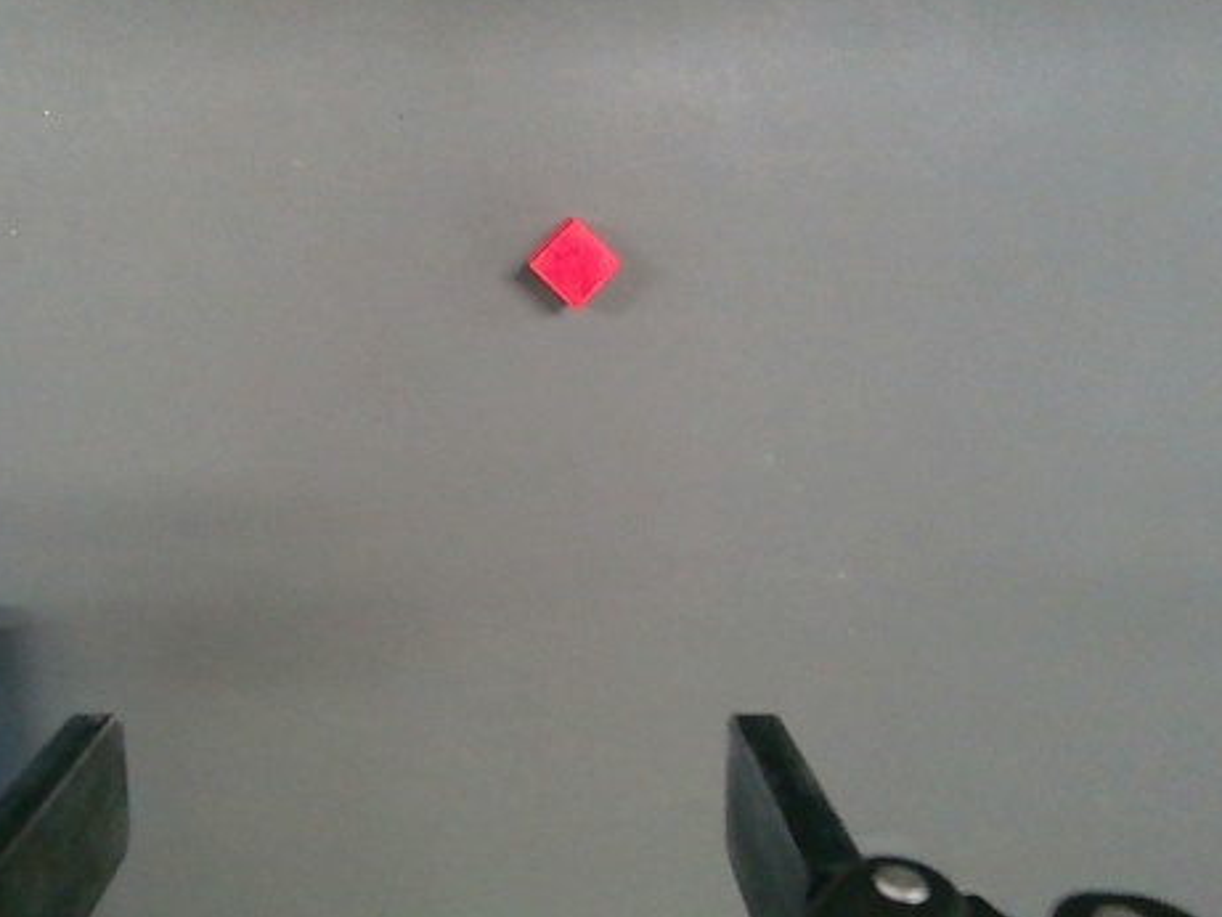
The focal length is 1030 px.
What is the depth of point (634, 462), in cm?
60.6
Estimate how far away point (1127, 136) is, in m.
0.569
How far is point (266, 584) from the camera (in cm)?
62.2
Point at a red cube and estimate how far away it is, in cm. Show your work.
Location: (573, 266)
Edges: (549, 237), (599, 288)
Apparent span = √((599 − 549)² + (288 − 237)²) = 71 px
Actual span ≈ 3.9 cm
Distance = focal length × actual span / apparent span = 1030 × 3.9 / 71 = 56.6 cm
